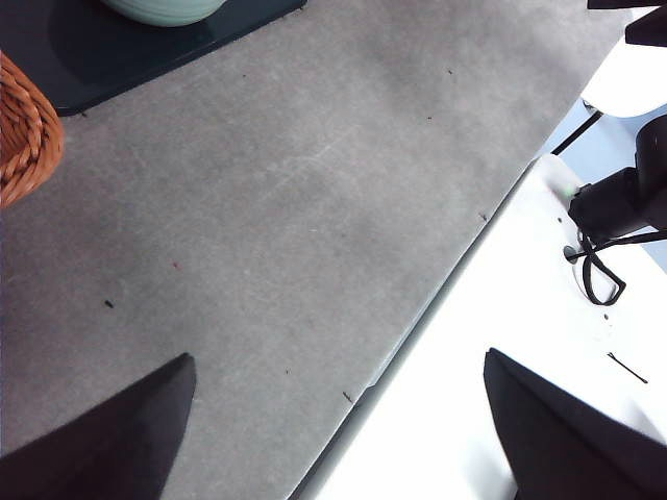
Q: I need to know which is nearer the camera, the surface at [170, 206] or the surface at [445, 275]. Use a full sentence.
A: Looking at the surface at [170, 206] and the surface at [445, 275], the camera sits closer to the surface at [170, 206].
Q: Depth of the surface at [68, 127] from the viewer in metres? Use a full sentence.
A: The estimated depth of the surface at [68, 127] from the camera is 0.29 metres.
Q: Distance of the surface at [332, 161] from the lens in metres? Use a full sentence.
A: In this image, the depth of the surface at [332, 161] is roughly 0.38 metres.
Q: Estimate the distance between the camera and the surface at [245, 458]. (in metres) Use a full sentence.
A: The surface at [245, 458] sits 0.28 metres from the camera.
